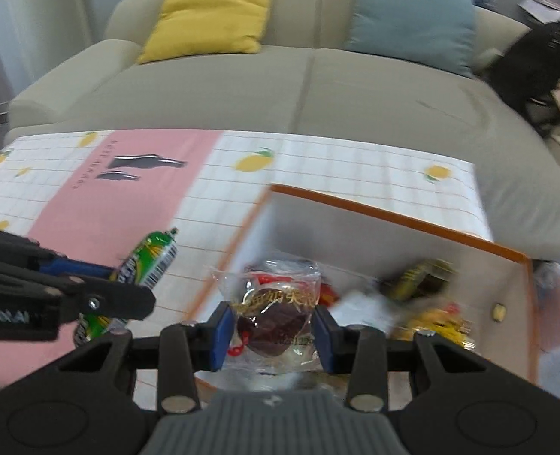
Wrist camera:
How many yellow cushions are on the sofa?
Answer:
There is one yellow cushion on the sofa.
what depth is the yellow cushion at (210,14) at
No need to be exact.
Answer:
approx. 91 cm
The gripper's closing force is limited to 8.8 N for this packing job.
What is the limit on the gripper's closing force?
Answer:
8.8 N
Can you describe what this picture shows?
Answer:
A black gripper holds a clear packet with dark and red contents over an open box of assorted items, while another gripper at the left holds a green packet, with a patterned table and a grey sofa behind.
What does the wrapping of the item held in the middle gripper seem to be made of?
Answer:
It seems to be made of clear plastic.
